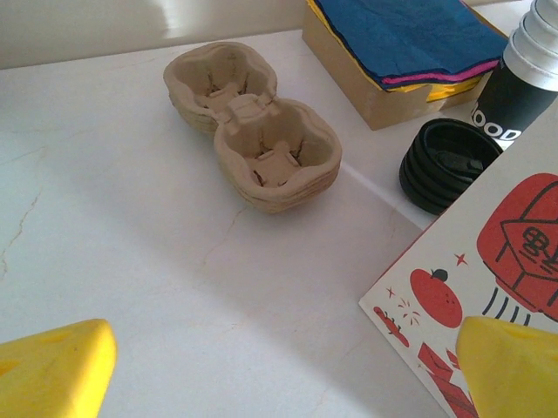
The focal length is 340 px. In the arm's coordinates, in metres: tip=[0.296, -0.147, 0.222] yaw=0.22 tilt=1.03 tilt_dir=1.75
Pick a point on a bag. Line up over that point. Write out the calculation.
Bag: at (488, 262)
Going straight down, the gripper lands at: (267, 398)
Offset right in the image ≈ 0.096 m
Offset up in the image ≈ 0.042 m
Image right, in the arm's axes = (cos(yaw), sin(yaw)) = (cos(0.22), sin(0.22)) = (0.976, 0.218)
Image up, in the arm's axes = (-sin(yaw), cos(yaw)) = (-0.218, 0.976)
Move = offset right × image right + offset up × image up = 0.096 × (0.976, 0.218) + 0.042 × (-0.218, 0.976) = (0.085, 0.062) m
Goal = tip + move = (0.296, -0.147) + (0.085, 0.062) = (0.381, -0.085) m
Distance to move = √(0.085² + 0.062²) = 0.105 m
Already lined up (within 0.02 m)? 0.105 ≥ 0.02, so no
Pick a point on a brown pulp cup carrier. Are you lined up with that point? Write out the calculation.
Brown pulp cup carrier: at (254, 122)
Going straight down, the gripper lands at: (267, 398)
Offset right in the image ≈ -0.019 m
Offset up in the image ≈ 0.230 m
Image right, in the arm's axes = (cos(yaw), sin(yaw)) = (cos(0.22), sin(0.22)) = (0.976, 0.218)
Image up, in the arm's axes = (-sin(yaw), cos(yaw)) = (-0.218, 0.976)
Move = offset right × image right + offset up × image up = -0.019 × (0.976, 0.218) + 0.230 × (-0.218, 0.976) = (-0.069, 0.220) m
Goal = tip + move = (0.296, -0.147) + (-0.069, 0.220) = (0.227, 0.073) m
Distance to move = √((-0.069)² + 0.220²) = 0.231 m
Lined up (within 0.02 m)? 0.231 ≥ 0.02, so no
